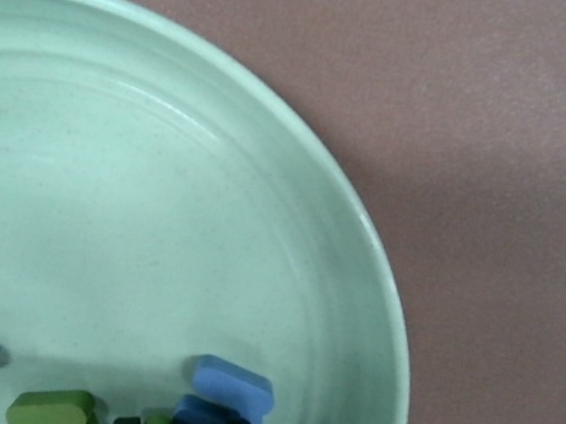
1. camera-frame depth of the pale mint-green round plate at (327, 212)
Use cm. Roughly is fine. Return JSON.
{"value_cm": 13}
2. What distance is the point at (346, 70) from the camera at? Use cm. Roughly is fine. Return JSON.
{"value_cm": 15}
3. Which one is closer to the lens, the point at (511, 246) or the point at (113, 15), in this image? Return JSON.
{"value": "point at (113, 15)"}
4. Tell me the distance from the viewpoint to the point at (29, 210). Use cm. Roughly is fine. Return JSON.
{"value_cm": 15}
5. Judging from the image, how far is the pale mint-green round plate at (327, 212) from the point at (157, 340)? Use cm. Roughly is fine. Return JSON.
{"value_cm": 6}
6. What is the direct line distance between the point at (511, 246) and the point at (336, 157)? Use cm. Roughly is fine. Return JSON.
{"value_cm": 5}
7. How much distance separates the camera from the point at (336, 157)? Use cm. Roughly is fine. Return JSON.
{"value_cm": 15}
